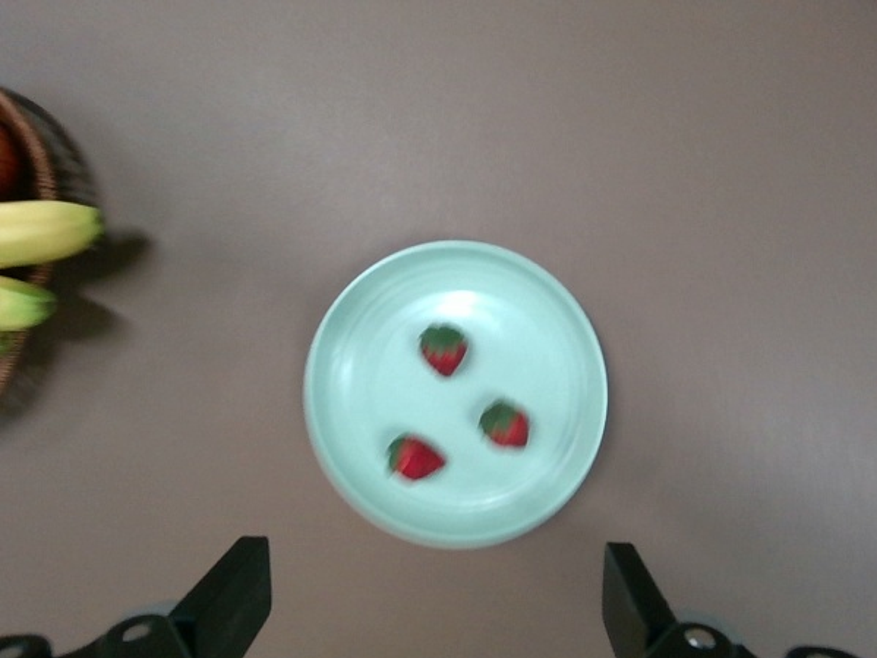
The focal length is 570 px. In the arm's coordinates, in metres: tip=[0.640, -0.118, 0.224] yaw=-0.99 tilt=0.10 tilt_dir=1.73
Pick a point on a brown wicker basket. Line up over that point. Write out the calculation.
Brown wicker basket: pixel (34, 148)
Going straight down, the gripper lands at: (488, 436)
Gap right in the image ≈ -0.300 m
Gap up in the image ≈ 0.197 m
Image right, in the arm's axes = (cos(yaw), sin(yaw)) = (cos(-0.99), sin(-0.99)) = (0.549, -0.836)
Image up, in the arm's axes = (-sin(yaw), cos(yaw)) = (0.836, 0.549)
Move = gap right · image right + gap up · image up = -0.300 · (0.549, -0.836) + 0.197 · (0.836, 0.549) = (0.000, 0.359) m
Target = tip + move = (0.640, -0.118) + (0.000, 0.359) = (0.640, 0.241) m
Distance to move = √(0.000² + 0.359²) = 0.359 m
Lined up already (within 0.02 m)? 0.359 ≥ 0.02, so no
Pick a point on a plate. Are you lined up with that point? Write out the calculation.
Plate: pixel (564, 345)
Going straight down, the gripper lands at: (488, 436)
Gap right in the image ≈ 0.050 m
Gap up in the image ≈ 0.060 m
Image right, in the arm's axes = (cos(yaw), sin(yaw)) = (cos(-0.99), sin(-0.99)) = (0.549, -0.836)
Image up, in the arm's axes = (-sin(yaw), cos(yaw)) = (0.836, 0.549)
Move = gap right · image right + gap up · image up = 0.050 · (0.549, -0.836) + 0.060 · (0.836, 0.549) = (0.078, -0.009) m
Target = tip + move = (0.640, -0.118) + (0.078, -0.009) = (0.718, -0.127) m
Distance to move = √(0.078² + (-0.009)²) = 0.079 m
Lined up (within 0.02 m)? 0.079 ≥ 0.02, so no
